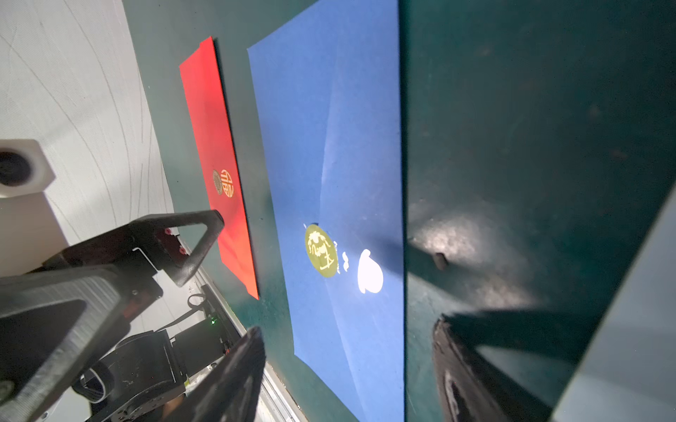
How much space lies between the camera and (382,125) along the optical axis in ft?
0.301

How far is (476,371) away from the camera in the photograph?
0.073 meters

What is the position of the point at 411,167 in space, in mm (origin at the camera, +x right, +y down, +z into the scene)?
(25, -14, 88)

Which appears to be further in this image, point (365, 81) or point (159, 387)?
point (159, 387)

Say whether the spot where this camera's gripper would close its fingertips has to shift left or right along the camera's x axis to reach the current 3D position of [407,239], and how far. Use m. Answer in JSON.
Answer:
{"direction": "right", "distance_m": 0.026}

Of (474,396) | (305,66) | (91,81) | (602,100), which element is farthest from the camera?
(91,81)

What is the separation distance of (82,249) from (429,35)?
231mm

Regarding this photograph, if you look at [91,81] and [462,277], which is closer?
[462,277]

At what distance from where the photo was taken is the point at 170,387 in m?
0.296

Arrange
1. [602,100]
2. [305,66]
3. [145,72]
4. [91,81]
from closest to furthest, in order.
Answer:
1. [602,100]
2. [305,66]
3. [145,72]
4. [91,81]

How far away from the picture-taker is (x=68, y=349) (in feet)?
0.385

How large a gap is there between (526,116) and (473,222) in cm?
3.1

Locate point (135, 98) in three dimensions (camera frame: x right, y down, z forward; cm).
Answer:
(-39.2, -19.2, 44.5)

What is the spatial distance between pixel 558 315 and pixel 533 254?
17mm

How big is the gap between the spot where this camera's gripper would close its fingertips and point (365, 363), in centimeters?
5.2

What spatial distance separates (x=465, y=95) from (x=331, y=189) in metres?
0.070

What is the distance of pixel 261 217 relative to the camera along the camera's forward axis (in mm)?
193

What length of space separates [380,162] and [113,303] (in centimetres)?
14.3

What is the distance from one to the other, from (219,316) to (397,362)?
0.346 m

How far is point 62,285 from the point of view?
107 mm

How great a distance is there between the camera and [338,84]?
0.103 meters

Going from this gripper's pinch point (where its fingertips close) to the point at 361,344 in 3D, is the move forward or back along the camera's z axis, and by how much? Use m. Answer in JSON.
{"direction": "forward", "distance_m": 0.038}

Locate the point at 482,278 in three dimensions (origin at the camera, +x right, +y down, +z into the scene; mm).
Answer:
(46, 22, 78)

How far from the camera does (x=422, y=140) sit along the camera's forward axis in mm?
82

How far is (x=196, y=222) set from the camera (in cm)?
19.9

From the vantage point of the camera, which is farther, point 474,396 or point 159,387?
point 159,387

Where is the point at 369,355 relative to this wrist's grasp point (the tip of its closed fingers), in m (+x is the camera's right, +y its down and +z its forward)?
(0.014, 0.025, 0.035)
